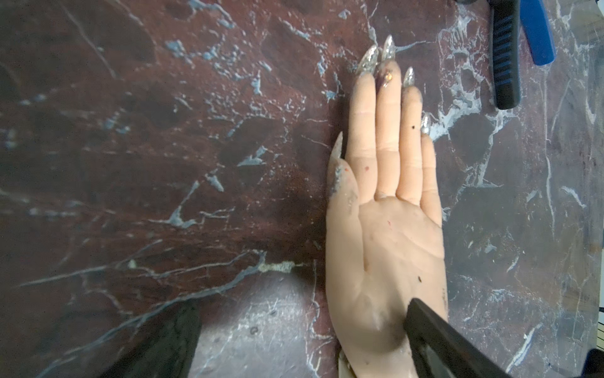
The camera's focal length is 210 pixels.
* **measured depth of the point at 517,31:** 19.6 cm.
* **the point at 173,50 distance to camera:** 9.3 cm.
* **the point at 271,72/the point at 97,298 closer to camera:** The point at 97,298.
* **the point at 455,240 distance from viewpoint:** 19.3 cm.
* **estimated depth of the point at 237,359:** 10.7 cm.
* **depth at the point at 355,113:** 11.5 cm.
